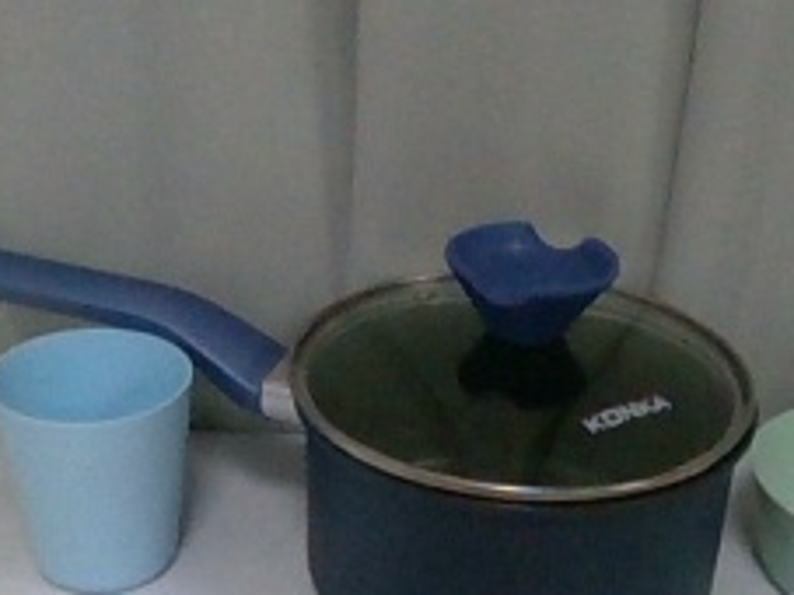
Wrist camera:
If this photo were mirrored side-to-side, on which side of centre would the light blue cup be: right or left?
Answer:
right
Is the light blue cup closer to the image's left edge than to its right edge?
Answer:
yes
